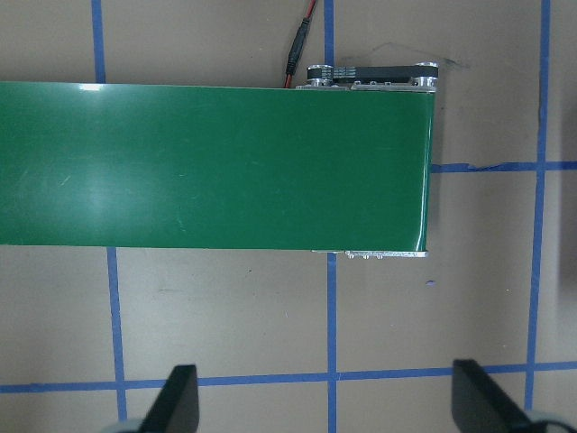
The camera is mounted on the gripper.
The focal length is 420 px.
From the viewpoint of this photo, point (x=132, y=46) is 17.1 in away.
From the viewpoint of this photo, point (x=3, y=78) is 17.0 in away.
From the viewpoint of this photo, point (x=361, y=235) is 15.9 in away.
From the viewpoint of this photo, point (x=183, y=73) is 17.3 in away.
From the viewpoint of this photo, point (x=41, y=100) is 14.9 in away.
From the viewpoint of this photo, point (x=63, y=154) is 15.2 in away.
